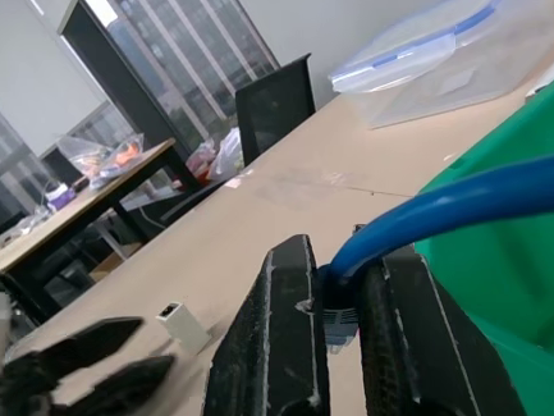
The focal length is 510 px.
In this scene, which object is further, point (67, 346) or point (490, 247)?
point (67, 346)

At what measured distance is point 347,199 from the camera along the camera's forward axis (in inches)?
17.80

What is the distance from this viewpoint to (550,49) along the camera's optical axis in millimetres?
412

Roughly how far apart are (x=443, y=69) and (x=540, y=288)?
0.884 ft

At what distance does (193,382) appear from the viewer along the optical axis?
0.317 meters

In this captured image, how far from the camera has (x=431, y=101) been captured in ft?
1.506

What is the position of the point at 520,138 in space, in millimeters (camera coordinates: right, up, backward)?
(94, 27, -192)

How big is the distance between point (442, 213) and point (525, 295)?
150mm

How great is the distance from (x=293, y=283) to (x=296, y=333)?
0.010m

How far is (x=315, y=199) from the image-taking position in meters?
0.506

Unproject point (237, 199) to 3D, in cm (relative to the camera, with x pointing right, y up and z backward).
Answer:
(-5.6, 1.3, -72.2)

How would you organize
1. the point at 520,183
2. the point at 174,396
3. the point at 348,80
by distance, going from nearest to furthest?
the point at 520,183 < the point at 174,396 < the point at 348,80

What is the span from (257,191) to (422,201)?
615mm

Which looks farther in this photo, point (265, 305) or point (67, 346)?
point (67, 346)

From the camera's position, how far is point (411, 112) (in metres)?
0.489

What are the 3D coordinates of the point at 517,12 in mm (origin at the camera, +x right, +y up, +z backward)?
(187, 152, -381)

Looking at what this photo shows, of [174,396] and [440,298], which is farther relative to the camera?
[174,396]

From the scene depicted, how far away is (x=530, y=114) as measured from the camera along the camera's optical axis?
0.634 feet

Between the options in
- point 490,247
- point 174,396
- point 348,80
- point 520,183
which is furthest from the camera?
point 348,80

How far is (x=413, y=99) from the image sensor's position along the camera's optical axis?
0.468 meters

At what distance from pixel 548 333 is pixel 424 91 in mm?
303

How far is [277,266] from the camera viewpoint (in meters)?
0.078

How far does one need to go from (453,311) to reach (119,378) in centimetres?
30.3
